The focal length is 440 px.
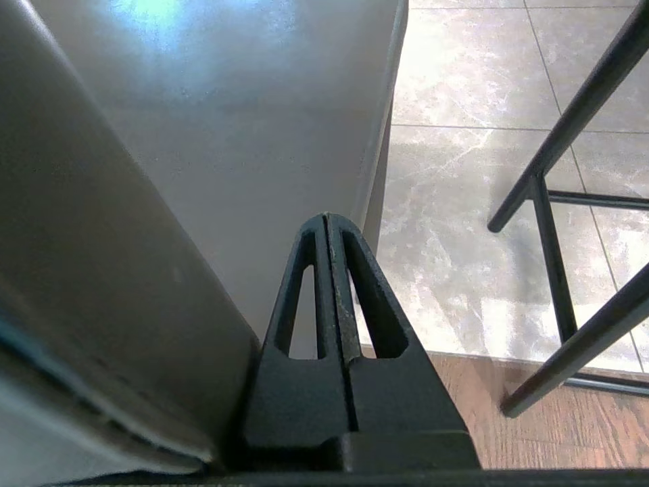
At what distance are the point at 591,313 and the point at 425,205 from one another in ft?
1.23

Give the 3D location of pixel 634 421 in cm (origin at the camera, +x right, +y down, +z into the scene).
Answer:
(48.5, 28.0, 72.3)

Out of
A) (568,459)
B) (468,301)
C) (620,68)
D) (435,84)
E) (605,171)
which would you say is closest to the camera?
(620,68)

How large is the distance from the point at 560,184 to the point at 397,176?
0.36 meters

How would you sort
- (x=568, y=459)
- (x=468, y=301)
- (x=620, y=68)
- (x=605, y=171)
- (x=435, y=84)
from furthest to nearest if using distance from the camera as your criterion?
(x=435, y=84) → (x=605, y=171) → (x=468, y=301) → (x=568, y=459) → (x=620, y=68)

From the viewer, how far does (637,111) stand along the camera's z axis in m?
1.16

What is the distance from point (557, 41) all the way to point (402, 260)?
940 millimetres

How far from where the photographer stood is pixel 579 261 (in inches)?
35.41

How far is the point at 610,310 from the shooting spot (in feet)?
1.70

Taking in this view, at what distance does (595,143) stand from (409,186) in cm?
47.3

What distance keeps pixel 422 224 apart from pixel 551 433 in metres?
0.45

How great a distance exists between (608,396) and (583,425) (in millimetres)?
72

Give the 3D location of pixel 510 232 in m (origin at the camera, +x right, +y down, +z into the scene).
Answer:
(0.385, -0.023, 0.944)

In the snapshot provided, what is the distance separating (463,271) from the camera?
0.89 m

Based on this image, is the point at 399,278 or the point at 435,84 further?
the point at 435,84

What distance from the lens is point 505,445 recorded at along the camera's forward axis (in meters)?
0.70

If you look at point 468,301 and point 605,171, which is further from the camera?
point 605,171

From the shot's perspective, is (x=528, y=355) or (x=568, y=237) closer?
(x=528, y=355)

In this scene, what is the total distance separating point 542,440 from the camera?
70.7cm

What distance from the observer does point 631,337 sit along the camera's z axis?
805mm

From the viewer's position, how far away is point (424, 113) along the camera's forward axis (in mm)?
1184

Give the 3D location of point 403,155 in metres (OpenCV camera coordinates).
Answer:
(0.192, -0.215, 1.093)

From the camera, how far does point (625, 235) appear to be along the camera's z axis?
934 mm
